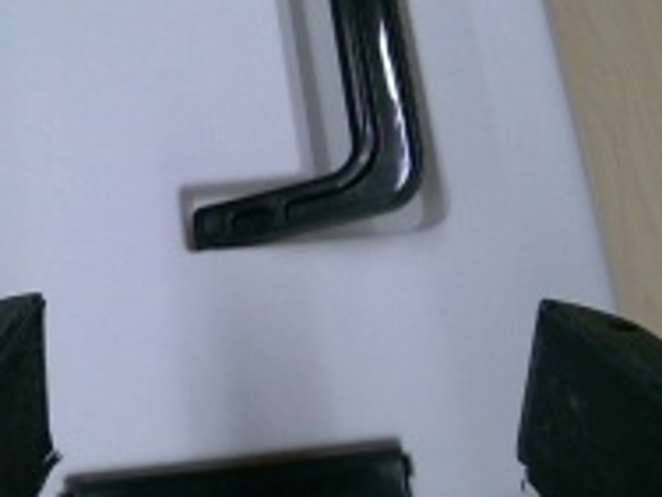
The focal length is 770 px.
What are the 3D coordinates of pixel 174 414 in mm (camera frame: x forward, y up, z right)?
(155, -34, -33)

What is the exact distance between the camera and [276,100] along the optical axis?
18.1 centimetres

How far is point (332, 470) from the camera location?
0.509 ft

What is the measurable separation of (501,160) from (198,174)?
69mm

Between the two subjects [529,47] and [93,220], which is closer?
[93,220]

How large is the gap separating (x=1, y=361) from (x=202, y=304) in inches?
3.32

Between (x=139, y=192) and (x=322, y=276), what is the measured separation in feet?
0.147

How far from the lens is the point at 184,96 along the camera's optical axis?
0.578 feet

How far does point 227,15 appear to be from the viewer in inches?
7.24

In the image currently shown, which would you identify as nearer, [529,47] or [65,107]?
[65,107]

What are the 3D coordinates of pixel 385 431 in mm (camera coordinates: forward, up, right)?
(161, -38, 11)

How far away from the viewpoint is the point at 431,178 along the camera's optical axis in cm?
18.0

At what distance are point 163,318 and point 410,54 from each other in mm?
86

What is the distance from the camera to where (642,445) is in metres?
0.083

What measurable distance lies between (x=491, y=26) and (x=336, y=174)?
58 millimetres

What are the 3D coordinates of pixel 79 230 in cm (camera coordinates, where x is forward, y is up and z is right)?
(16.3, 0.4, -5.6)

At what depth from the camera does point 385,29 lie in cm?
17.8

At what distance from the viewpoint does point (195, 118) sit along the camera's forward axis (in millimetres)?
175

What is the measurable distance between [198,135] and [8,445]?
0.106 m

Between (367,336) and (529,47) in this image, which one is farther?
(529,47)

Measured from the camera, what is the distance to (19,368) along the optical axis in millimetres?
83
